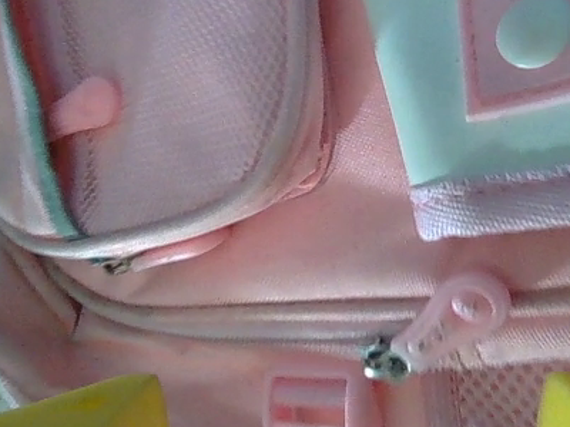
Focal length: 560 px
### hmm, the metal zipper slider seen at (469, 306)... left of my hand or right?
right

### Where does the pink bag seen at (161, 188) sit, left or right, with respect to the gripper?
left

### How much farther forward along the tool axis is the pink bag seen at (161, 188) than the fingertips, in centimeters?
5.9

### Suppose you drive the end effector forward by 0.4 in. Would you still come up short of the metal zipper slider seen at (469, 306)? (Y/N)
Y

